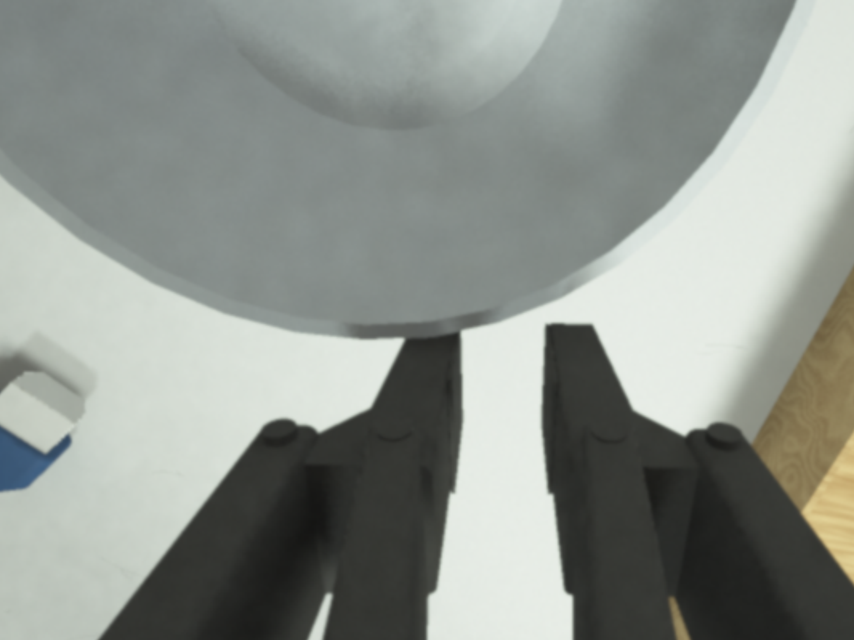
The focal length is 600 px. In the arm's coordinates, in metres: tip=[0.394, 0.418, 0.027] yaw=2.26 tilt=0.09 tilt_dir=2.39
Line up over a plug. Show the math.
Plug: at (13, 433)
Where the gripper would land: (492, 314)
Error right in the picture ≈ -0.114 m
Error up in the picture ≈ -0.024 m
Picture right, in the arm's axes = (cos(yaw), sin(yaw)) = (cos(2.26), sin(2.26)) = (-0.636, 0.772)
Picture up, in the arm's axes = (-sin(yaw), cos(yaw)) = (-0.772, -0.636)
Move = error right · picture right + error up · picture up = -0.114 · (-0.636, 0.772) + (-0.024) · (-0.772, -0.636) = (0.091, -0.073) m
Goal = tip + move = (0.394, 0.418) + (0.091, -0.073) = (0.485, 0.345) m
Distance to move = √(0.091² + (-0.073)²) = 0.117 m
Lined up to begin with (within 0.02 m)? 0.117 ≥ 0.02, so no
